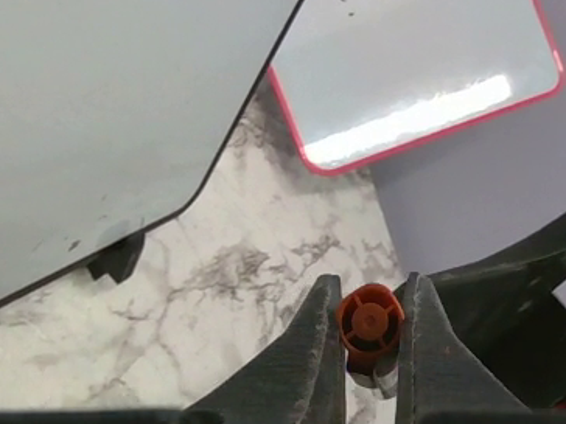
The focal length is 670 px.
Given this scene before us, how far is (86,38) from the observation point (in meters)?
0.243

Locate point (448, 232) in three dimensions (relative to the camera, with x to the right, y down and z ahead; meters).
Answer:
(0.210, 0.026, 0.832)

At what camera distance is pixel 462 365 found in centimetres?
9.0

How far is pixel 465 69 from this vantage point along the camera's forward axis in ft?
2.135

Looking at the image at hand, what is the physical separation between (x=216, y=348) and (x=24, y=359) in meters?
0.148

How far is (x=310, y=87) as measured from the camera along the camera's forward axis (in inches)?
24.53

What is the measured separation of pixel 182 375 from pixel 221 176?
17.1 cm

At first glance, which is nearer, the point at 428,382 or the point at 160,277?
the point at 428,382

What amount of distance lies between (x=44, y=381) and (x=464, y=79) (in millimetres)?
468

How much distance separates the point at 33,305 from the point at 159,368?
0.090 metres

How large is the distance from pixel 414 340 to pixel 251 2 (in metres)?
0.260

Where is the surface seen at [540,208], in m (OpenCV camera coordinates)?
(0.312, -0.004, 0.779)

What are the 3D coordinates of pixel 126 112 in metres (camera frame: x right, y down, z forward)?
(-0.064, -0.042, 0.300)

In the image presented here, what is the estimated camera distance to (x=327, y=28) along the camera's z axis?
631 mm

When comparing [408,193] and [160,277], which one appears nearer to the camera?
[160,277]

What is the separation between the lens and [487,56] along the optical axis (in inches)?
25.82

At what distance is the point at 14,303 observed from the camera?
14.00 inches

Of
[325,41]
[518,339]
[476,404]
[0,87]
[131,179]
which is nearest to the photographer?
[476,404]

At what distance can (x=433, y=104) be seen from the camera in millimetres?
642

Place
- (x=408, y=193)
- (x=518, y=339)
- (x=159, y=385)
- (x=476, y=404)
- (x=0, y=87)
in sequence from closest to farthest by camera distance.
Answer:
(x=476, y=404), (x=0, y=87), (x=518, y=339), (x=159, y=385), (x=408, y=193)

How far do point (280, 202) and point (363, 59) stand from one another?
15.7 cm

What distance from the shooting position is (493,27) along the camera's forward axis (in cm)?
66.1

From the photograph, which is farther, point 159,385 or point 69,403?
point 159,385
